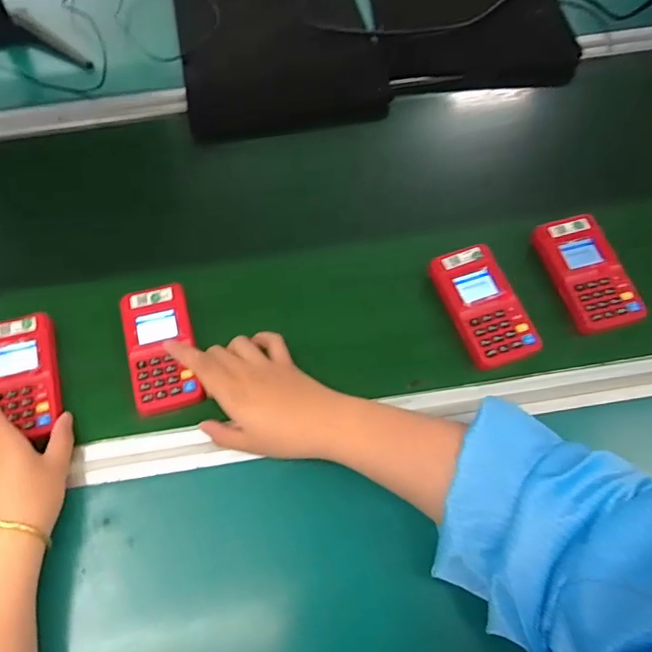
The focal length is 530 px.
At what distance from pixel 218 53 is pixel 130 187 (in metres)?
0.218

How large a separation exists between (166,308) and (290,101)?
37.5 centimetres

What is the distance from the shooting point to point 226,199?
30.30 inches

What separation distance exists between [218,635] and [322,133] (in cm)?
60.2

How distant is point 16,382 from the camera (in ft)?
1.508

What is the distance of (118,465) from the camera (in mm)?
449

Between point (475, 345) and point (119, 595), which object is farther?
point (475, 345)

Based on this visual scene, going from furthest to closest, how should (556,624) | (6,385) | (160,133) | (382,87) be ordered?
1. (160,133)
2. (382,87)
3. (6,385)
4. (556,624)

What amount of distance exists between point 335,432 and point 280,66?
0.518 metres

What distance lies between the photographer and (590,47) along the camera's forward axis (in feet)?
2.474

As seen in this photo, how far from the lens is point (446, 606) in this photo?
401 millimetres

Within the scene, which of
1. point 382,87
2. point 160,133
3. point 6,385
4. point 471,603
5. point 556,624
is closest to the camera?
point 556,624

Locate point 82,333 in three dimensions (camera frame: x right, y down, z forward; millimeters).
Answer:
(-355, 11, 740)

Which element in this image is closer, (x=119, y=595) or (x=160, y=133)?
(x=119, y=595)

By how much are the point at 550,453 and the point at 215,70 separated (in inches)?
24.68

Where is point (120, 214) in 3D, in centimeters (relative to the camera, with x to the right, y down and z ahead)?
(-30.1, -16.2, 75.4)

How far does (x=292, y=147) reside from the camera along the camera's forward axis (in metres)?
0.738

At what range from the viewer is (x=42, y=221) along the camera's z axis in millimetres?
708

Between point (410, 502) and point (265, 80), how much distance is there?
0.575m

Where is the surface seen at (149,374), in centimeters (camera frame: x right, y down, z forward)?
(-16.3, 4.4, 47.2)

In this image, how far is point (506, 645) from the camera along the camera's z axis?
376 mm

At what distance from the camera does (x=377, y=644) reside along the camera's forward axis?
0.414 metres

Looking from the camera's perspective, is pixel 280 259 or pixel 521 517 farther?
pixel 280 259
